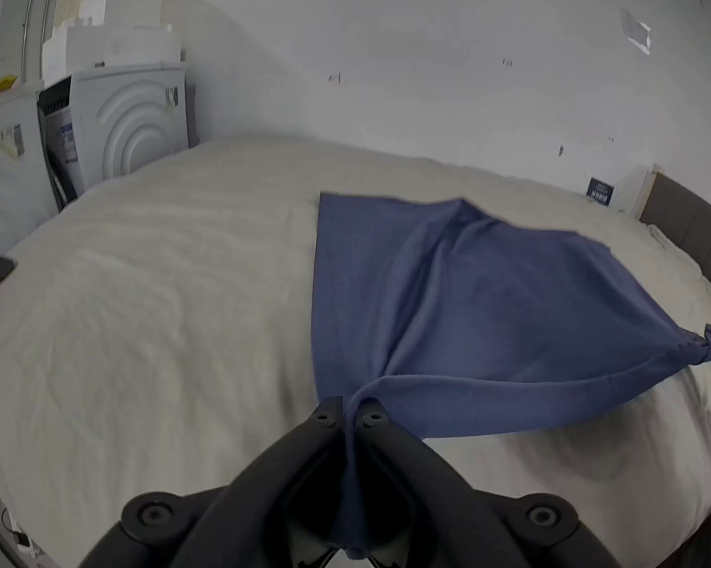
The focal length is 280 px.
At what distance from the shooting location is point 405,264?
0.275 metres

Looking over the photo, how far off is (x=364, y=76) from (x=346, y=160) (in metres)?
0.459

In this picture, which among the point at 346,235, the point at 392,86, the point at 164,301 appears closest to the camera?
the point at 164,301

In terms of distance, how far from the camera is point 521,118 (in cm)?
87.2

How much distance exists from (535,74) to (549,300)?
1.100 m

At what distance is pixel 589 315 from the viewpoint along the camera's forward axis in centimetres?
23.2

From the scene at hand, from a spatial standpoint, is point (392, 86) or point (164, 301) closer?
point (164, 301)

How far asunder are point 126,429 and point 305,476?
0.179 metres

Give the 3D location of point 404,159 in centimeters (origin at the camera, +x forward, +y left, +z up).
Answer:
(84.8, -16.2, 40.2)

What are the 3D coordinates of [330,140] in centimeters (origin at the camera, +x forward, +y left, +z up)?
(102.8, 9.7, 57.4)

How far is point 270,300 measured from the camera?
268 millimetres

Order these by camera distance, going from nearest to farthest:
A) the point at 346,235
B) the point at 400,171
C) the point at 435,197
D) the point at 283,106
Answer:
1. the point at 346,235
2. the point at 435,197
3. the point at 400,171
4. the point at 283,106

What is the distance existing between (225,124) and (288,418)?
124.8 cm

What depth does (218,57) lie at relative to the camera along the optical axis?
82.0 cm

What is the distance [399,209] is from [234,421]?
333 millimetres

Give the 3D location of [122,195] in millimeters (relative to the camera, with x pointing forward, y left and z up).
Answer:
(416, 465, 176)

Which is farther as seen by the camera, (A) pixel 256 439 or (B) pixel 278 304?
(B) pixel 278 304

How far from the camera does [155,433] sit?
0.146 metres

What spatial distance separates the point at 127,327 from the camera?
0.209m

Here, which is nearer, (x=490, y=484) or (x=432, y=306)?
(x=490, y=484)

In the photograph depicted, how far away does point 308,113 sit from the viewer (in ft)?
3.181

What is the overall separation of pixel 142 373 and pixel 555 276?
43.1 cm

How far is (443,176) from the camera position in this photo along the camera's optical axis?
73.3 cm
